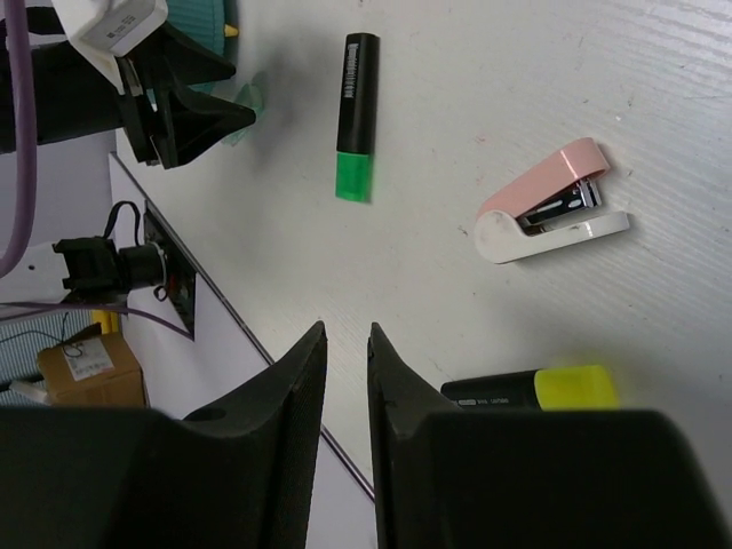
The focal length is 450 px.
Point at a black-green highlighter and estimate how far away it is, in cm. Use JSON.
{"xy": [357, 114], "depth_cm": 29.1}
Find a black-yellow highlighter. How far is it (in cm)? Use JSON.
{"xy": [532, 389], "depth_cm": 23.0}
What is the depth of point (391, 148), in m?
0.291
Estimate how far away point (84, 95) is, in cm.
27.9
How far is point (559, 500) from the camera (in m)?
0.030
